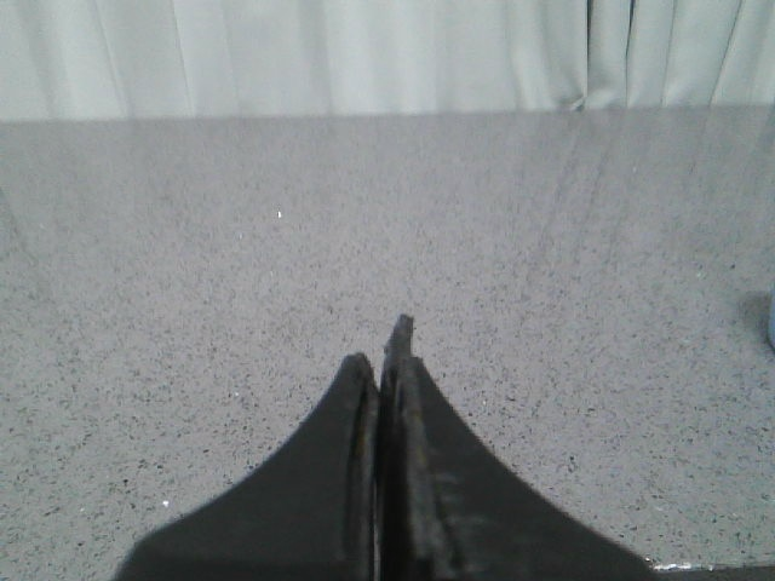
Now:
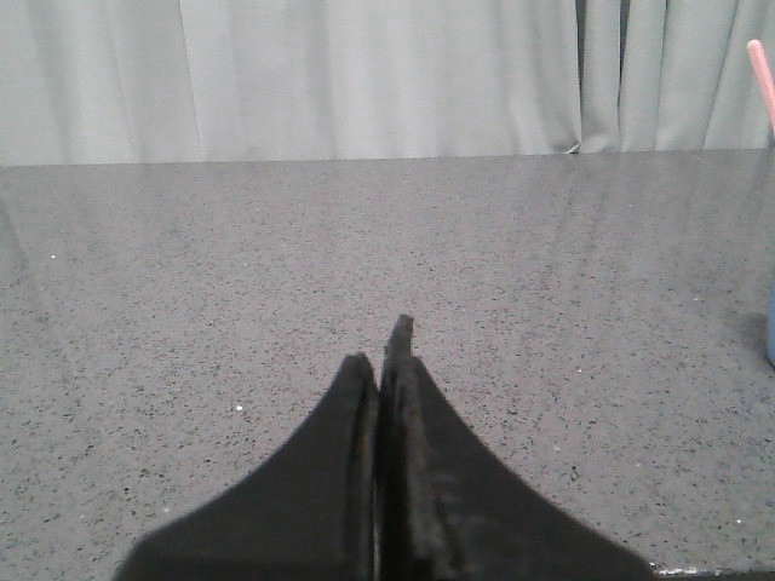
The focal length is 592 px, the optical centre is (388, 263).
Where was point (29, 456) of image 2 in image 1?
[27, 446]
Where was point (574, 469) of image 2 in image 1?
[572, 459]
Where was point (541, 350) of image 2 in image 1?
[541, 331]
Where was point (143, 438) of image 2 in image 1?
[141, 426]
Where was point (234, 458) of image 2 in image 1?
[232, 447]
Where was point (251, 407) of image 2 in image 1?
[248, 393]
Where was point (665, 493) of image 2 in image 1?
[661, 485]
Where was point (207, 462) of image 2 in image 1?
[206, 453]
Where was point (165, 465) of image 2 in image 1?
[163, 455]
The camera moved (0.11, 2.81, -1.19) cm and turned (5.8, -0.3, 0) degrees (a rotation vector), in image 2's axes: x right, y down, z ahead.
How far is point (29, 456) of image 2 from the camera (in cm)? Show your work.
Same point in image 1: (27, 446)
Lens distortion: small
With the camera's turn undone = (27, 446) rotated by (-5.8, 0.3, 0) degrees = (18, 513)
Disparity in y = 513 − 456 = 57 px
Pixels from centre = 513 − 263 = 250 px
Depth = (focal length × move down − pixels from centre × move ahead) / disparity = (592 × 2.81 − 250 × (-1.19)) / 57 = (1663.52 − (-297.5)) / 57 = 1961.02 / 57 = 34.4 cm
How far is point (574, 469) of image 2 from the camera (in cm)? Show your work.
Same point in image 1: (572, 459)
Lens distortion: small
With the camera's turn undone = (572, 459) rotated by (-5.8, 0.3, 0) degrees = (583, 528)
Disparity in y = 528 − 469 = 59 px
Pixels from centre = 528 − 263 = 265 px
Depth = (focal length × move down − pixels from centre × move ahead) / disparity = (592 × 2.81 − 265 × (-1.19)) / 59 = (1663.52 − (-315.35)) / 59 = 1978.87 / 59 = 33.5 cm
